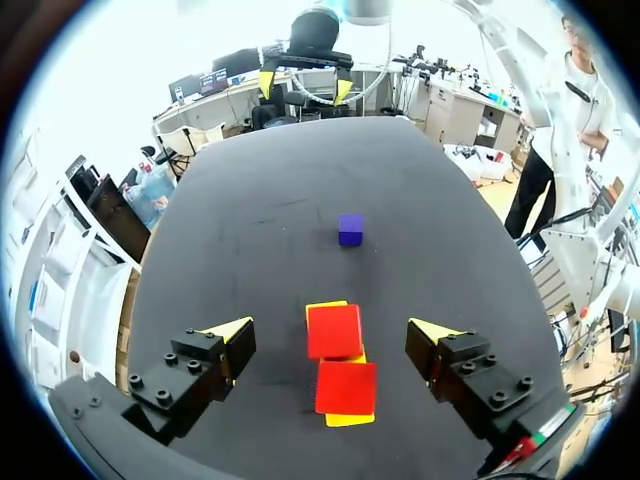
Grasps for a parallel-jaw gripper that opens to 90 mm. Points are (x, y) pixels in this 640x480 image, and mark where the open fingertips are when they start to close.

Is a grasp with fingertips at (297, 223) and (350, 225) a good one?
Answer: No

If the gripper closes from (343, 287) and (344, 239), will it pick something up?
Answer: No

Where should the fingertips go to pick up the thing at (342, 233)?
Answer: [[331, 233], [368, 234]]

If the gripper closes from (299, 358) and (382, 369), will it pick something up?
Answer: Yes

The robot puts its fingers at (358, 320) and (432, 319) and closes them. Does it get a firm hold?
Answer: No

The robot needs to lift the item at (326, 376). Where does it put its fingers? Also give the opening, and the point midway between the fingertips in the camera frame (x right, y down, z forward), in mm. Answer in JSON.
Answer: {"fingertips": [[296, 363], [383, 359]], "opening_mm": 58, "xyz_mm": [7, 78, 124]}

